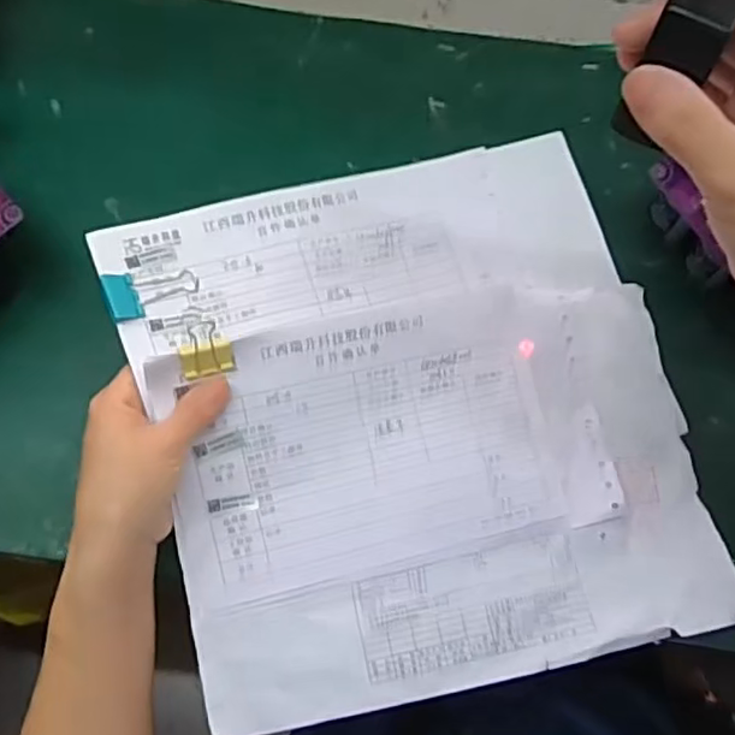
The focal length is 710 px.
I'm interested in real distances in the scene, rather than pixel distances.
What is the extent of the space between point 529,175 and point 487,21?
13.8cm

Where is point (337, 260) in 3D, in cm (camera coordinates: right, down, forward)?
(-1.7, -6.1, 42.0)

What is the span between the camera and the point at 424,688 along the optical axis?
14.34 inches

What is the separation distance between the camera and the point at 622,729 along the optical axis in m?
0.46

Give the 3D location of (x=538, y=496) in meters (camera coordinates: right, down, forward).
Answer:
(0.098, 0.073, 0.396)

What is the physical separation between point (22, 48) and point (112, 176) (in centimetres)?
11.5

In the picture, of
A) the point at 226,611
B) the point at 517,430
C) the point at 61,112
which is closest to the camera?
the point at 226,611

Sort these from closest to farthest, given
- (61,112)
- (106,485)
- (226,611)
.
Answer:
(106,485), (226,611), (61,112)

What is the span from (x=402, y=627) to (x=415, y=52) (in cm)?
38.1

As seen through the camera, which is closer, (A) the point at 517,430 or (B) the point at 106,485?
(B) the point at 106,485

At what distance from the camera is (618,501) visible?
39.0cm

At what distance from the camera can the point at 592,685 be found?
1.534ft

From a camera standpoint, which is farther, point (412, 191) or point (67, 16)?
point (67, 16)

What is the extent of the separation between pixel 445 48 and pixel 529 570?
356 mm

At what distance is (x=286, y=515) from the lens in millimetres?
384

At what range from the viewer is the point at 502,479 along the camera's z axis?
397 mm

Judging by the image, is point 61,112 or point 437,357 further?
point 61,112

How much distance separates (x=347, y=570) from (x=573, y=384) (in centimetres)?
17.0

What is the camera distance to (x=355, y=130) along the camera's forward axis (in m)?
0.50

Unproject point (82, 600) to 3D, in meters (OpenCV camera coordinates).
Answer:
(-0.130, 0.107, 0.324)

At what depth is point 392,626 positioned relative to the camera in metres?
0.37

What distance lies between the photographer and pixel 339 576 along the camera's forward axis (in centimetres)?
38.0

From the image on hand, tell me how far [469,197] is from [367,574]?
23.6cm
